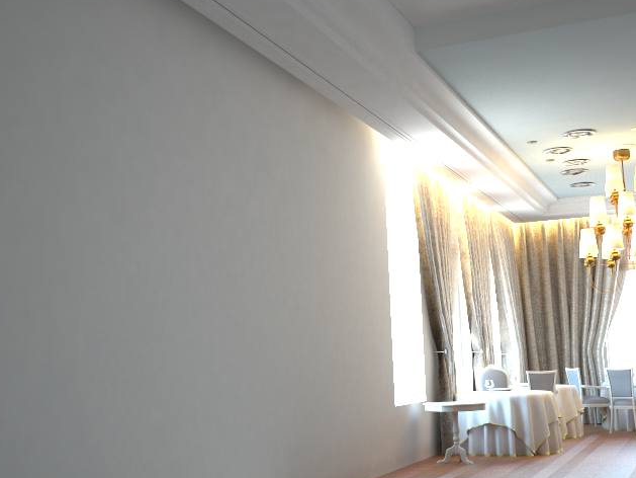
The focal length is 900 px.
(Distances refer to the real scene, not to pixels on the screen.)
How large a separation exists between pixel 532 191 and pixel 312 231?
7829 mm

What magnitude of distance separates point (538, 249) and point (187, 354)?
13093 millimetres

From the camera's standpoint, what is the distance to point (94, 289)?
578 cm

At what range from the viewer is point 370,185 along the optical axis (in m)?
11.1

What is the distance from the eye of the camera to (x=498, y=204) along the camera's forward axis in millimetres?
16261

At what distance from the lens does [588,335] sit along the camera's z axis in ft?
58.3

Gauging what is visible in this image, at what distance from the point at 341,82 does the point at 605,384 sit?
32.9ft

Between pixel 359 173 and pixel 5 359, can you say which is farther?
pixel 359 173

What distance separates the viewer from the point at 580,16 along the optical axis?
8.26m

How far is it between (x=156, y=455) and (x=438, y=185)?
8210mm

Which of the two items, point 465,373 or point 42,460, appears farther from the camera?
point 465,373

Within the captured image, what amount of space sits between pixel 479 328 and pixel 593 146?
3722mm

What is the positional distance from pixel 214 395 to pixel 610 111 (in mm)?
6762

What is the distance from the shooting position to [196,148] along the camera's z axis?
23.5 ft

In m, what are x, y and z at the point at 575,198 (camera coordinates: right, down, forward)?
(4.90, -0.76, 17.27)

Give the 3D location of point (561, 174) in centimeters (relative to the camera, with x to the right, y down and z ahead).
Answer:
(406, -107, 1513)

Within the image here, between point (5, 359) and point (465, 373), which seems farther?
point (465, 373)

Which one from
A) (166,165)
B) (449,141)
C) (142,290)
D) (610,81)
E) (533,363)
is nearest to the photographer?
(142,290)

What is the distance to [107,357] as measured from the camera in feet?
19.2

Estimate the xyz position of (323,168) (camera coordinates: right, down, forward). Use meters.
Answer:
(0.05, -0.76, 9.67)

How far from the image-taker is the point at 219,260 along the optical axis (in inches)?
290

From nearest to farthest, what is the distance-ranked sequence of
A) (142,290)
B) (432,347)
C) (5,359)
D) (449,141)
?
(5,359) < (142,290) < (449,141) < (432,347)

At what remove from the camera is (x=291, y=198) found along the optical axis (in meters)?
8.83
